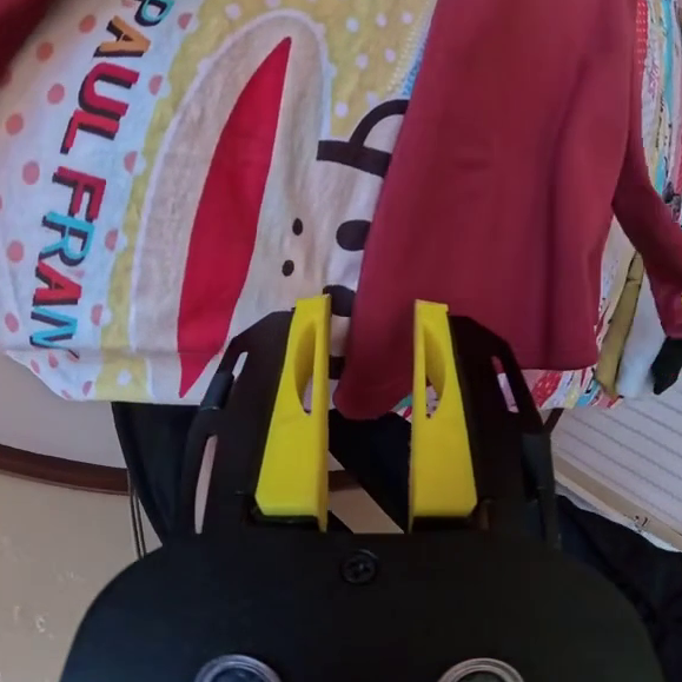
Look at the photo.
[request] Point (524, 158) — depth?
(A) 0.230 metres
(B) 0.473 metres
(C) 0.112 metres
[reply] (A) 0.230 metres
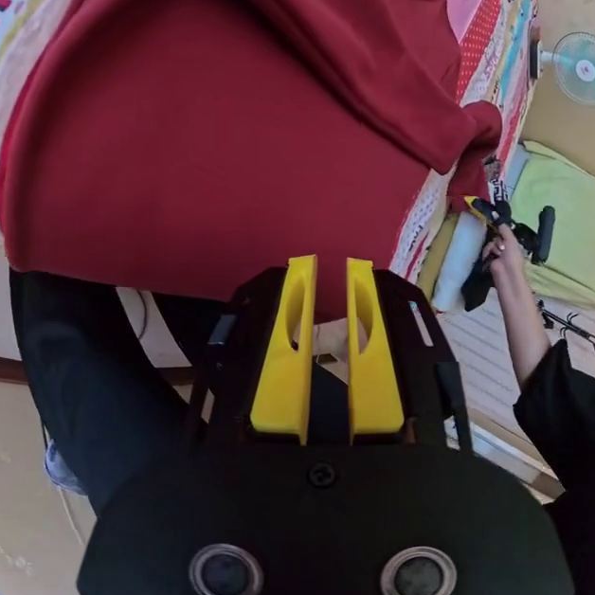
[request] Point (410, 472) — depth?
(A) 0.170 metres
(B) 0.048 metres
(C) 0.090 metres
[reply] (B) 0.048 metres
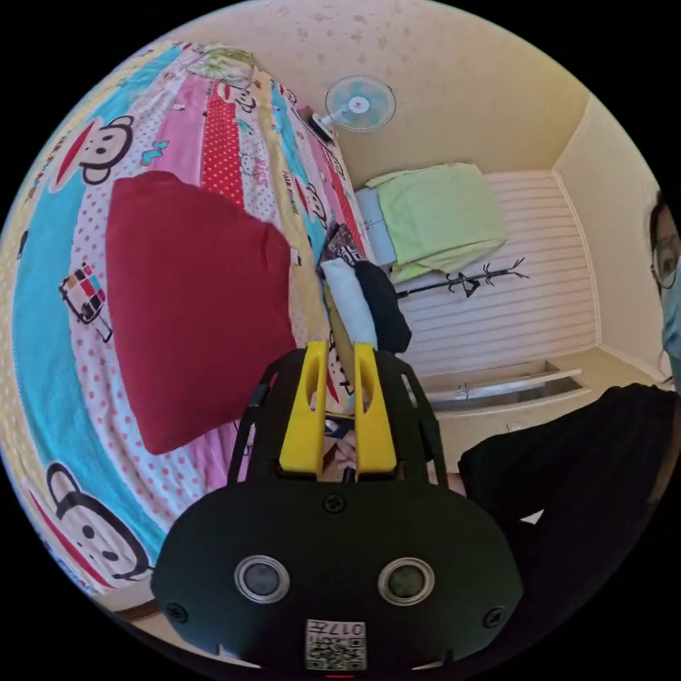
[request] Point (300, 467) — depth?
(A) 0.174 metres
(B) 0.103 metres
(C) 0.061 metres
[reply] (C) 0.061 metres
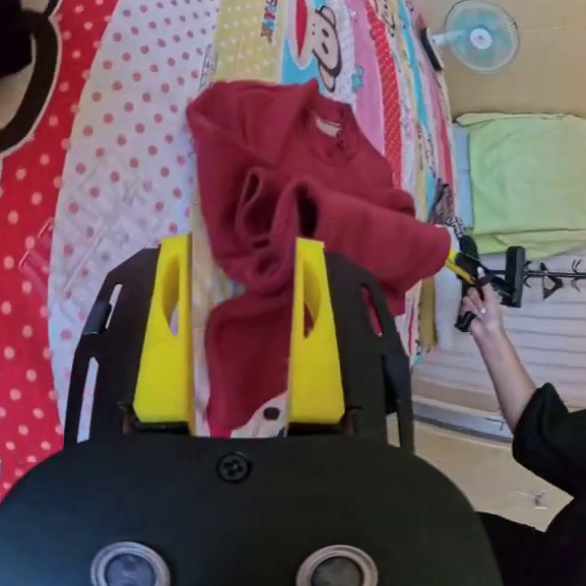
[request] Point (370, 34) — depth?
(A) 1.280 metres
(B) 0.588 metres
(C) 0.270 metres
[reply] (B) 0.588 metres
